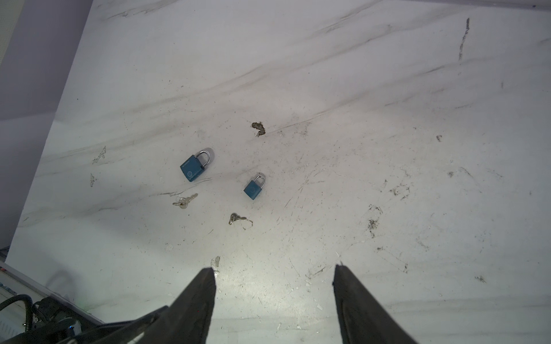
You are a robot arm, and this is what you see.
- Give the straight-line distance between the small padlock seen at (x=253, y=188) and the tool tip. Report lengths in inches.
- 10.2 in
- How much space is there between your fingertips and the big padlock seen at (x=195, y=166)? Report lengths in inches.
- 12.6 in
